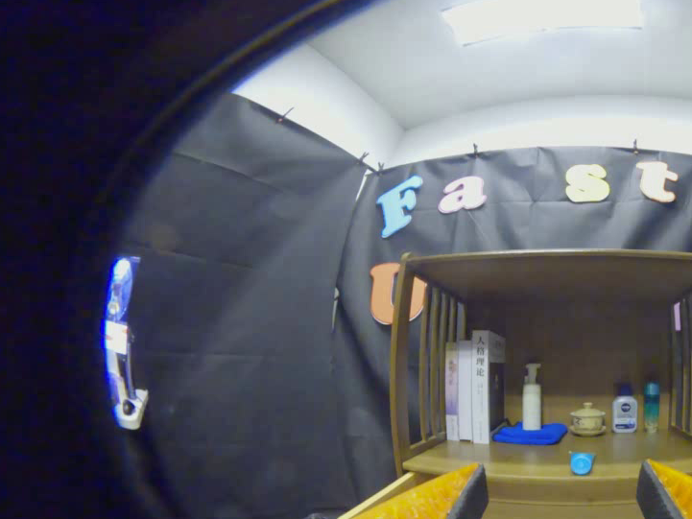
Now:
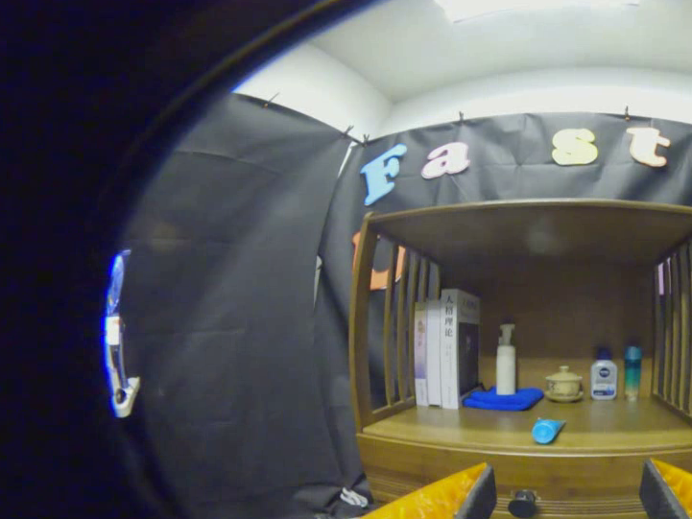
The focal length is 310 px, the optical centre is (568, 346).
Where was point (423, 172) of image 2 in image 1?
[440, 206]
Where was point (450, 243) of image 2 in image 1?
[477, 285]
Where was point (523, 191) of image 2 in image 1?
[539, 229]
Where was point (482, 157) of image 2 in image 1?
[497, 193]
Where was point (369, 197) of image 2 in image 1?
[387, 229]
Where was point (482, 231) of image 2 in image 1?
[513, 276]
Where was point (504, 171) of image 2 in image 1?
[520, 207]
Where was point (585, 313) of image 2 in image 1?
[606, 351]
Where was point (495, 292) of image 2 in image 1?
[521, 332]
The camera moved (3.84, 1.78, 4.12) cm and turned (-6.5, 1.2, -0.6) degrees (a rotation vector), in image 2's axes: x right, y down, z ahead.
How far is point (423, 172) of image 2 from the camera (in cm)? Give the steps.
In image 1: (440, 206)
Lens distortion: too large to triangulate
Depth ≈ 102.1 cm
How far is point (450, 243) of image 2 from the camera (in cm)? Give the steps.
In image 1: (477, 285)
Lens distortion: too large to triangulate
Depth ≈ 53.7 cm
